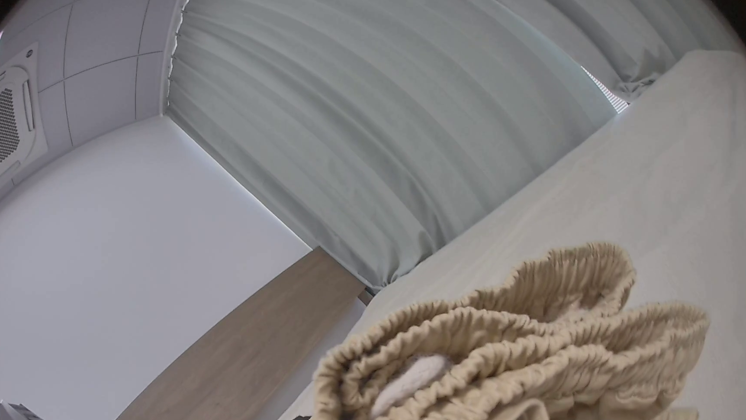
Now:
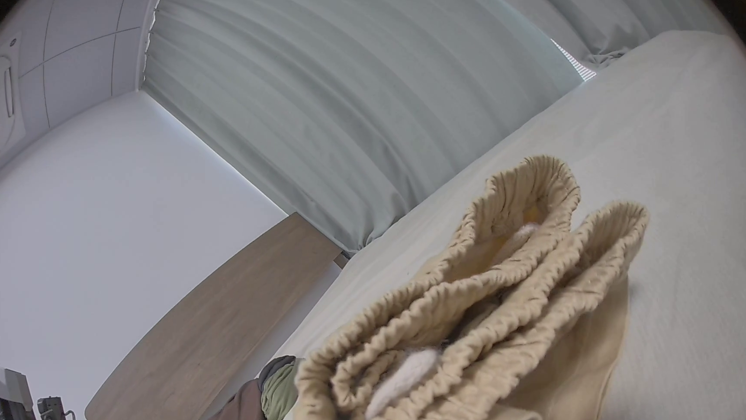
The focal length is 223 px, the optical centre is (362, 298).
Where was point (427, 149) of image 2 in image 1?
[456, 187]
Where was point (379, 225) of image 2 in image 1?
[405, 263]
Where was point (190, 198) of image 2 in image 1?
[213, 229]
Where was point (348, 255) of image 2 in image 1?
[372, 292]
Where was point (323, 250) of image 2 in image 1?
[346, 287]
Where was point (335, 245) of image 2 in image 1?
[359, 281]
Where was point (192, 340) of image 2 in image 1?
[212, 378]
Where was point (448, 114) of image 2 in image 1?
[479, 151]
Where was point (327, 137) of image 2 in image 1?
[352, 172]
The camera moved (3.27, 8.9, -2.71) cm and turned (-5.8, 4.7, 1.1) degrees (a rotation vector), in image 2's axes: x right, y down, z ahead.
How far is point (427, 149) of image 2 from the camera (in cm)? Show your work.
In image 1: (456, 187)
Lens distortion: too large to triangulate
Depth by eye ≈ 82.7 cm
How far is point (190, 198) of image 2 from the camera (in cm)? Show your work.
In image 1: (213, 229)
Lens distortion: too large to triangulate
Depth by eye ≈ 101.9 cm
